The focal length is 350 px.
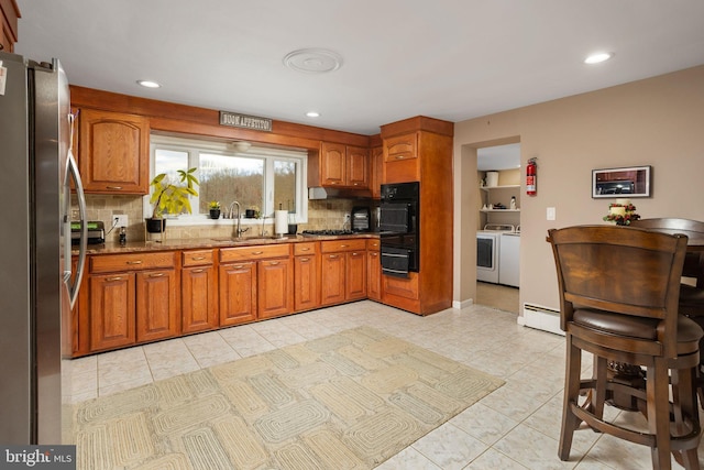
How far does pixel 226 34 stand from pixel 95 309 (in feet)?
8.09

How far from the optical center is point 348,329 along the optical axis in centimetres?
367

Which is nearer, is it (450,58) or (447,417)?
(447,417)

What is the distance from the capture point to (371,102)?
3.61m

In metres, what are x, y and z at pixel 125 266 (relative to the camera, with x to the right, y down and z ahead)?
(-2.00, 0.28, 3.07)

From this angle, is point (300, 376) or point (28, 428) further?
point (300, 376)

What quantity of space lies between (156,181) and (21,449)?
2.96m

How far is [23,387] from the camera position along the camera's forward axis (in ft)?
3.48

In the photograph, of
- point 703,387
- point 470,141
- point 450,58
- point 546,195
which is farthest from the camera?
point 470,141

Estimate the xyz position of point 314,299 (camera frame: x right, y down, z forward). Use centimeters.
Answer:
(-48, 81, 436)

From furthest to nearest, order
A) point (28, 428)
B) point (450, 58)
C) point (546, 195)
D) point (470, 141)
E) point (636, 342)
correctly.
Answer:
1. point (470, 141)
2. point (546, 195)
3. point (450, 58)
4. point (636, 342)
5. point (28, 428)

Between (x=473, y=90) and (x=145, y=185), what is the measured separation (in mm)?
3305

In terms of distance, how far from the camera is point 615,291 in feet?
4.81

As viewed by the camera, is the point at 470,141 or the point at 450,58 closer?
the point at 450,58

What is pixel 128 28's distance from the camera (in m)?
2.14

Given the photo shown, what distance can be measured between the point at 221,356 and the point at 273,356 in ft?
1.48

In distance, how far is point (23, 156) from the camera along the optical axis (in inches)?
41.4

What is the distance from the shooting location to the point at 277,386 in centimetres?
245

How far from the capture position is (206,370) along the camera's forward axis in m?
2.71

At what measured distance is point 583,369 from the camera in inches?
109

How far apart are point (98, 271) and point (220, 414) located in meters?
1.76

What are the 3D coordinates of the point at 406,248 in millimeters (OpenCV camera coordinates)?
(671, 163, 4277)

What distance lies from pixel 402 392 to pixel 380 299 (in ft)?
7.65
